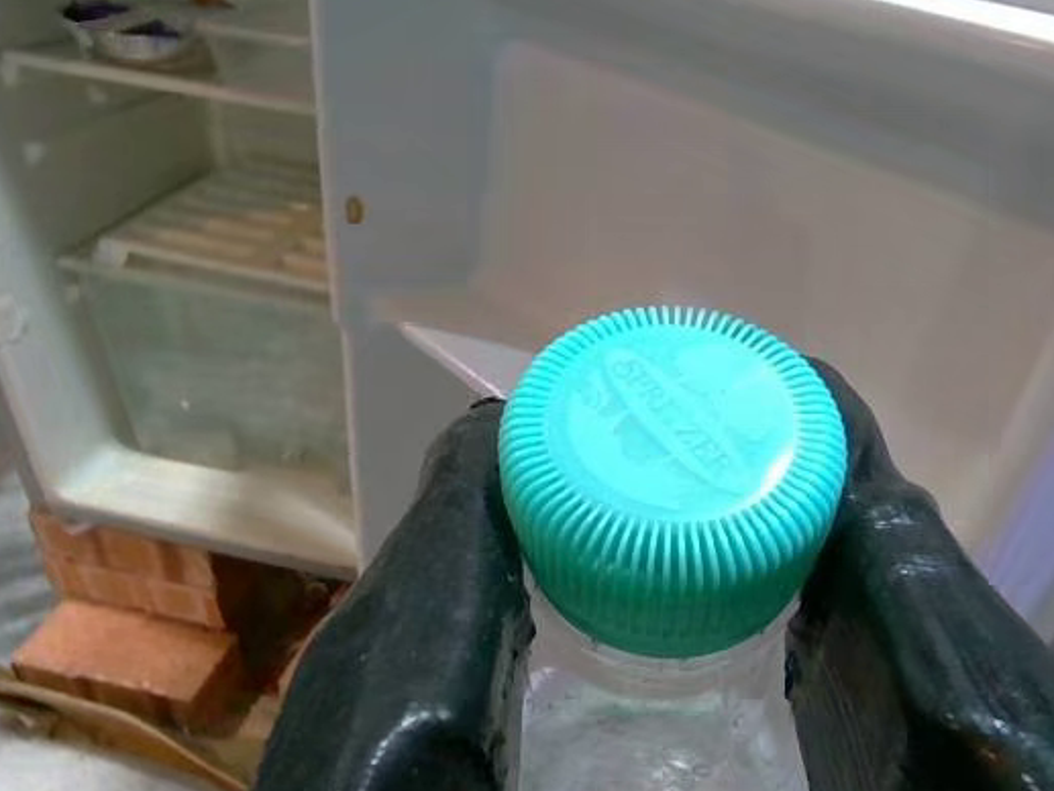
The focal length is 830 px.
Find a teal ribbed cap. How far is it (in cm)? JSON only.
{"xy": [671, 451], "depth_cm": 7.5}
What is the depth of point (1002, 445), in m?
0.269
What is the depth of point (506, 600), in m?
0.066
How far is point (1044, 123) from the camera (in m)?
0.215
